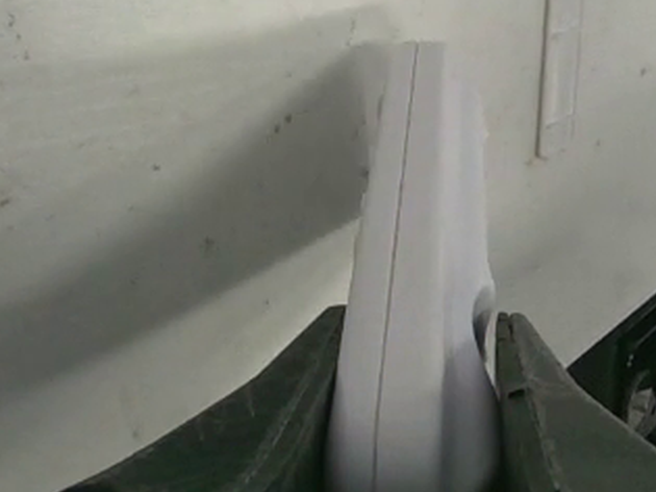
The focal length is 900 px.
Query: Tell me the distance between the spot at pixel <28, 109> and the spot at pixel <375, 417>. [inches]
Result: Approx. 3.2 in
Query: Tell me the distance between the spot at pixel <527, 340> and the spot at pixel <369, 480>. [inches]
Result: Approx. 1.3 in
Query: Tell me the distance between the spot at pixel <377, 247> and the spot at pixel <507, 374>. [inches]
Result: Approx. 1.2 in
Query: Tell me the distance from the camera to the spot at pixel <375, 417>. [inches]
Result: Approx. 4.2 in
